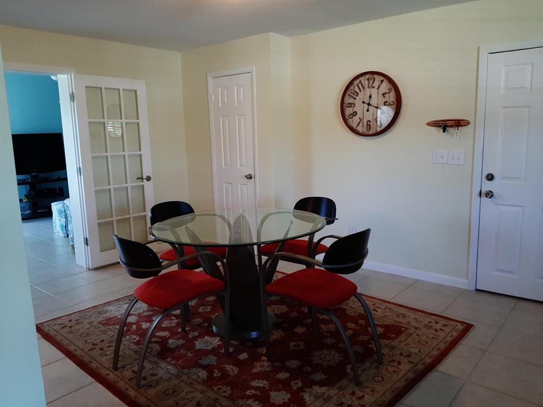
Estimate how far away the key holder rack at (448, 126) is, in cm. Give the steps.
Opposite edges: (425, 124), (470, 124)
True size ~ 37.5 cm
Size in pixels = 470 - 425 = 45 px
Focal length ~ 410 px
Distance = focal length * true size / size in pixels = 410 * 37.5 / 45 = 341.7 cm
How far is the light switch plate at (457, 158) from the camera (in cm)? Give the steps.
Opposite edges: (447, 157), (464, 157)
True size ~ 14.2 cm
Size in pixels = 464 - 447 = 17 px
Distance = focal length * true size / size in pixels = 410 * 14.2 / 17 = 342.5 cm
